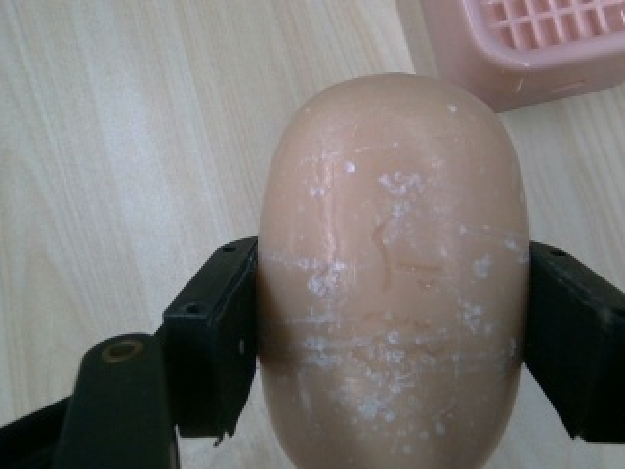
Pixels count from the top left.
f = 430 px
Q: How much extra distance from the camera does the spot at pixel x=504, y=75 have compared with the spot at pixel x=383, y=215?
A: That's about 0.069 meters.
Q: How much extra distance from the camera does the spot at pixel x=264, y=118 have compared with the spot at pixel x=358, y=96?
A: That's about 0.097 meters.
Q: Would the spot at pixel x=36, y=83 be farther from the viewpoint than the spot at pixel x=473, y=100?
A: yes
Q: How far is the spot at pixel x=180, y=358 from where the picture was taken?
A: About 0.069 meters.
Q: How much distance lies between the spot at pixel x=473, y=100 and the spot at pixel x=504, y=75, point to point?
A: That's roughly 0.075 meters.
